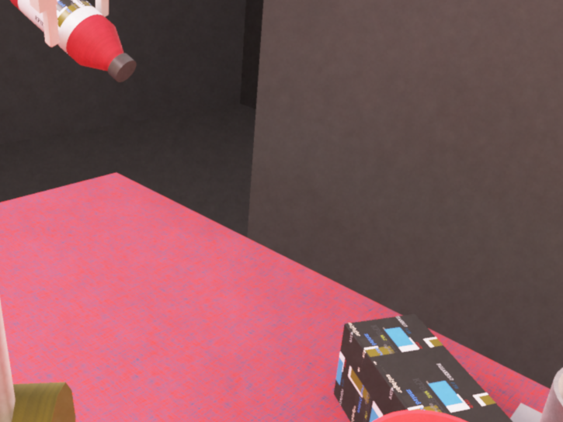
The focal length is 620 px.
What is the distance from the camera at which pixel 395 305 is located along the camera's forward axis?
106.3 cm

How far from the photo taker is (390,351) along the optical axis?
474 millimetres

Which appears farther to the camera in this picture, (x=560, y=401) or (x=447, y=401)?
(x=447, y=401)

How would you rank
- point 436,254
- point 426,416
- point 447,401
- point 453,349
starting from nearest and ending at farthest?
1. point 426,416
2. point 447,401
3. point 453,349
4. point 436,254

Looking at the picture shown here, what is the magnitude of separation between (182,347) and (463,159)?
0.53m

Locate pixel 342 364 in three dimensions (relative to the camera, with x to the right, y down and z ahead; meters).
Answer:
(0.050, 0.126, 0.512)

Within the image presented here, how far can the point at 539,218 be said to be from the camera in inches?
33.74

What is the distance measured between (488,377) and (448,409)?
0.572 ft

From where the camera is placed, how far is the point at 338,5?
0.98 metres

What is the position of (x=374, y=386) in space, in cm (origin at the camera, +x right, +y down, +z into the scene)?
(6.9, 13.0, 46.0)

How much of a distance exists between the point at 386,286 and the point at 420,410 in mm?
706

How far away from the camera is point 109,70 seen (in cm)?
68.6

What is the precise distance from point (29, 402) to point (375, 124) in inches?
31.37

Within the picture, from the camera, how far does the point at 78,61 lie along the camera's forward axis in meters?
0.69

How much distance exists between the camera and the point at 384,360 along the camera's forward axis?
46.4cm

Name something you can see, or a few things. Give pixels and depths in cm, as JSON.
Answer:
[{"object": "bottle", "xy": [80, 30], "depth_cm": 67.2}, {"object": "box", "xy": [408, 377], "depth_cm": 44.8}]

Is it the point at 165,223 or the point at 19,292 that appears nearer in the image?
the point at 19,292

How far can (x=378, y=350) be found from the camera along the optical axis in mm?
474
